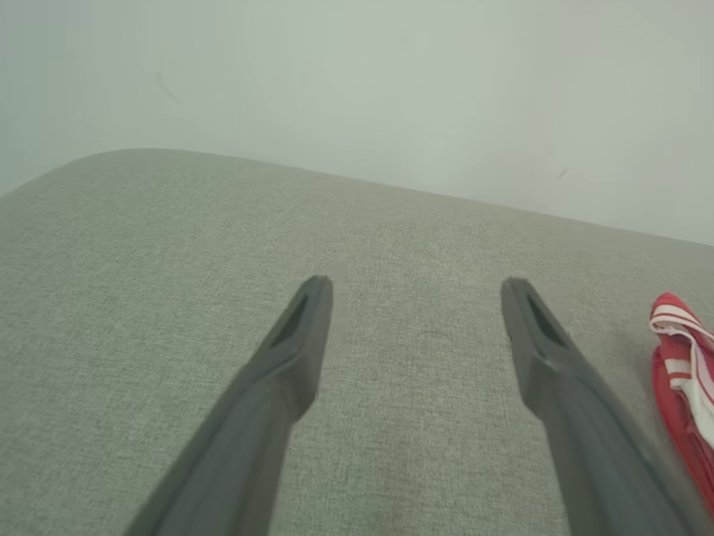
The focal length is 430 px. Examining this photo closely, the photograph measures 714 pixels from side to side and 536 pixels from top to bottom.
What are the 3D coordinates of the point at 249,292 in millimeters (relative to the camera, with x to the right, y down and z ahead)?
(-66, 15, 270)

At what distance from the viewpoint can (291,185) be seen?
16.44 inches

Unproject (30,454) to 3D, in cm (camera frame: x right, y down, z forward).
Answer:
(-13.7, 7.9, 18.4)

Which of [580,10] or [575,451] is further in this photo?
[580,10]

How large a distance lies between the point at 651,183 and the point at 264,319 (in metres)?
0.630

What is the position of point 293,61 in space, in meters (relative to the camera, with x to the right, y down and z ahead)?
(-0.083, -0.275, 0.573)

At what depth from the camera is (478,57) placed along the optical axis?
1.775 feet

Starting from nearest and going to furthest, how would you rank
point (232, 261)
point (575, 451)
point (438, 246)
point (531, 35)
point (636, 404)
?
1. point (575, 451)
2. point (636, 404)
3. point (232, 261)
4. point (438, 246)
5. point (531, 35)

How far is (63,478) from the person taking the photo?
0.177m

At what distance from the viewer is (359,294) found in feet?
0.903

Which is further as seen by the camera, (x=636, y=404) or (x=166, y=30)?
(x=166, y=30)

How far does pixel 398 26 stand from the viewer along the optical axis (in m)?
0.536

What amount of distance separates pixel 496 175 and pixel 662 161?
246 mm

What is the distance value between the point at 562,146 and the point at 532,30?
16.4cm

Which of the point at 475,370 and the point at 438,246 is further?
the point at 438,246

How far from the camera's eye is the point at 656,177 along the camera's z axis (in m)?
0.589

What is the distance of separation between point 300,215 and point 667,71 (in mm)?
533

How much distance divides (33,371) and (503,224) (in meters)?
0.364

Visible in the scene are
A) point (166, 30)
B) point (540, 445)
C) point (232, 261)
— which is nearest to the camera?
point (540, 445)

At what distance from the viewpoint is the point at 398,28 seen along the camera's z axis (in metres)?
0.537

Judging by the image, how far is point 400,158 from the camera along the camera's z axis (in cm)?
62.6

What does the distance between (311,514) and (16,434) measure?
13.4 centimetres

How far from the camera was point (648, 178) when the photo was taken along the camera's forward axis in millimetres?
591
